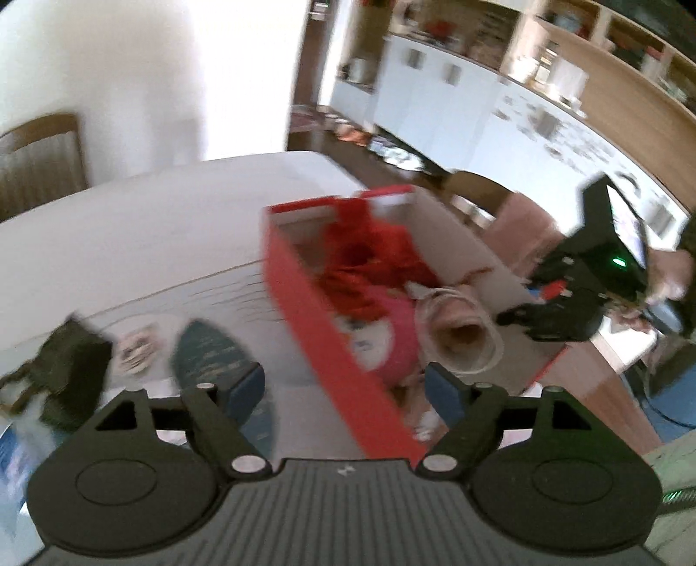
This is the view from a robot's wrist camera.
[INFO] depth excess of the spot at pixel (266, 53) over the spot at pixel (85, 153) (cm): 23
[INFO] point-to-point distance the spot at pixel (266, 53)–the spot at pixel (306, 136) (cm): 148
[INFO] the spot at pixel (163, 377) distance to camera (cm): 28
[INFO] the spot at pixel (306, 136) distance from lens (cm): 241
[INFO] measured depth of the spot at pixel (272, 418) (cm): 28
